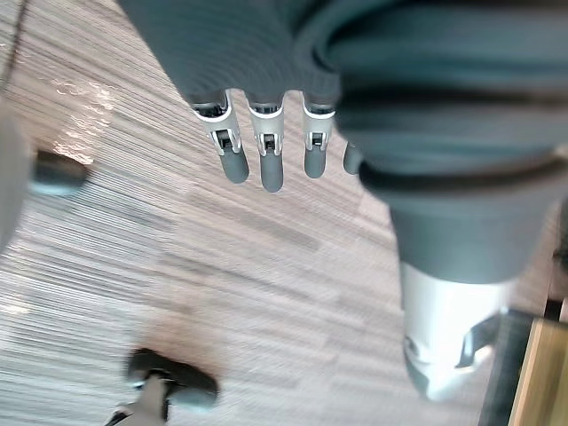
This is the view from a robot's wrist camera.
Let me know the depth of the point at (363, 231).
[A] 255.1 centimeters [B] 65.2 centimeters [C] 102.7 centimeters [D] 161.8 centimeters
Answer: B
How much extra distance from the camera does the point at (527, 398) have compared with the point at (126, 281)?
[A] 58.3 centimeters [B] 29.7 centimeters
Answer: B
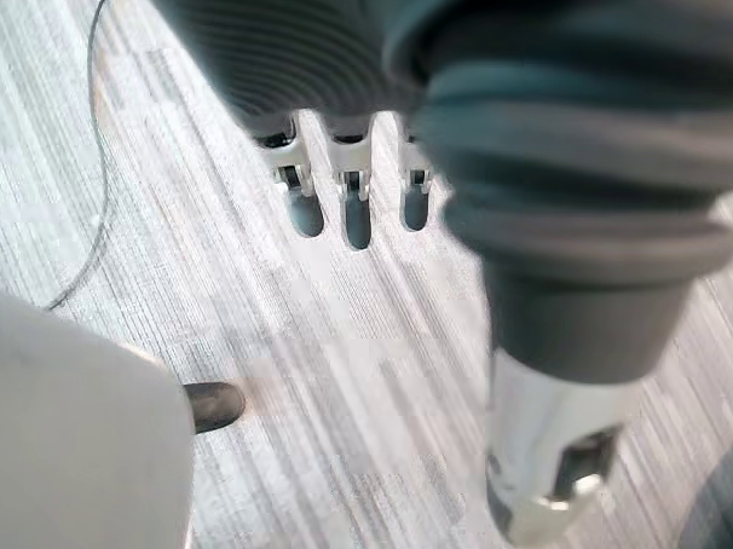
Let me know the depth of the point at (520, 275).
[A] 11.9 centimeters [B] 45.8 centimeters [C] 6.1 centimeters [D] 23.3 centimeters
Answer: C
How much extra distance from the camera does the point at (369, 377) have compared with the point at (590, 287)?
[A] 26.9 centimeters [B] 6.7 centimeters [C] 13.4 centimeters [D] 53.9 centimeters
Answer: D
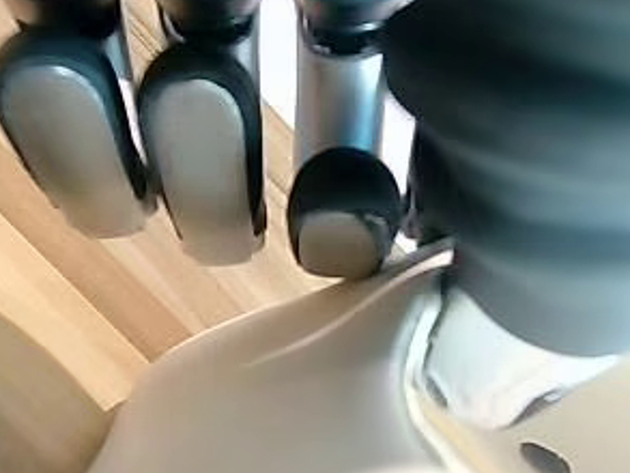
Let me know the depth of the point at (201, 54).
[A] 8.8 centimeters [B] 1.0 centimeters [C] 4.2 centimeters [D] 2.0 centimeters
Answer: A
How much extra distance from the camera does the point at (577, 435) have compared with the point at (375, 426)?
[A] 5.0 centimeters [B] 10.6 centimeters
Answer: A
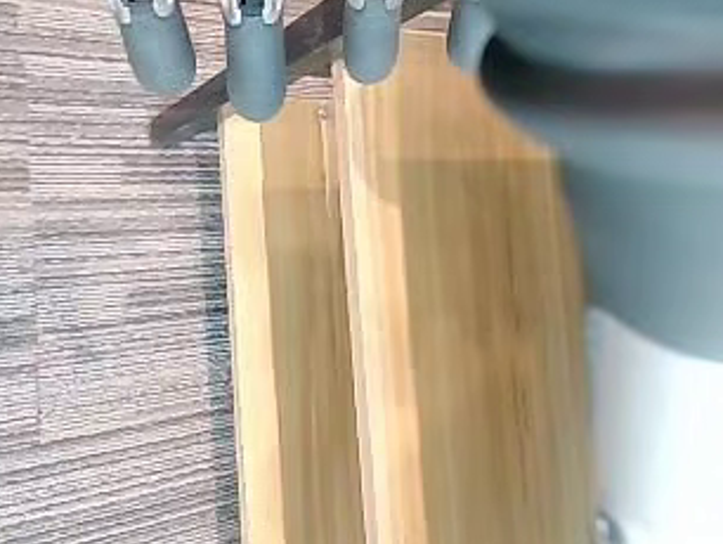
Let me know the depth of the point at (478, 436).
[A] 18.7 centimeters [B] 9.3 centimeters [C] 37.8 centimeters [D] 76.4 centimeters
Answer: C
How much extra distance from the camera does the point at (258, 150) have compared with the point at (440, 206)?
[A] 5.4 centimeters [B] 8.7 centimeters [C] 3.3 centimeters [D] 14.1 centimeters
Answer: D
